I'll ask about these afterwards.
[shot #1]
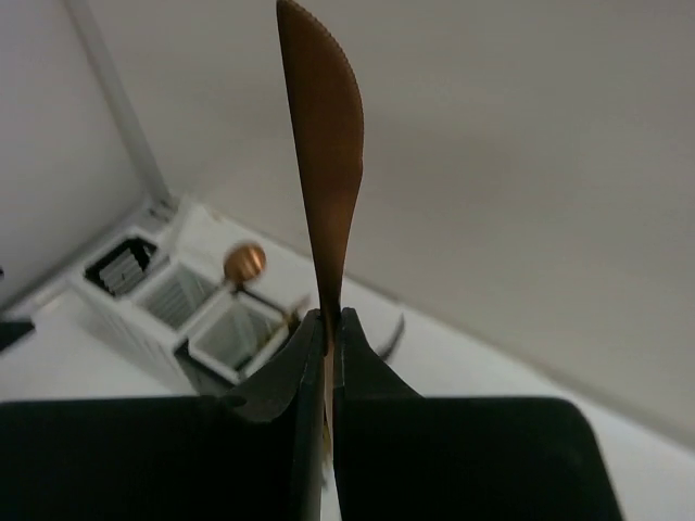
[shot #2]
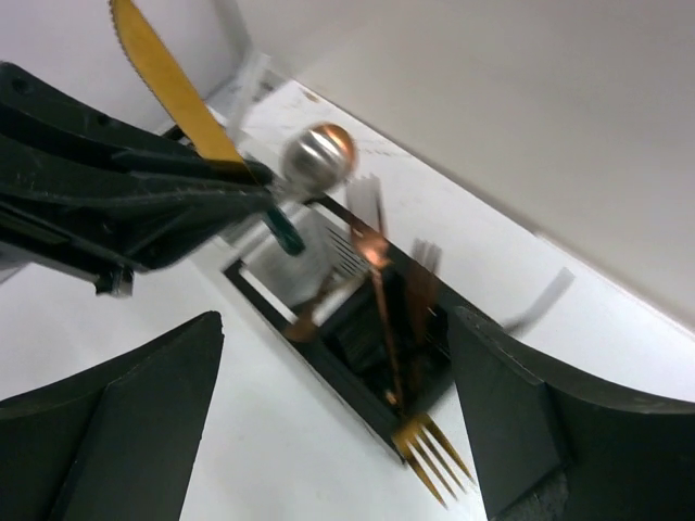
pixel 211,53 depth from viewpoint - 72.6cm.
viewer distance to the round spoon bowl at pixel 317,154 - 32.0cm.
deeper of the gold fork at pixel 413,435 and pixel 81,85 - Pixel 81,85.
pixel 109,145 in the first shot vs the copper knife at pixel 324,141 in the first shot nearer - The copper knife at pixel 324,141 in the first shot.
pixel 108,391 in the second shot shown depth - 8.1cm.
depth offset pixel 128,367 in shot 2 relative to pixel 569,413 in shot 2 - 2.6cm.
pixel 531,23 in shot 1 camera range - 31.3cm.
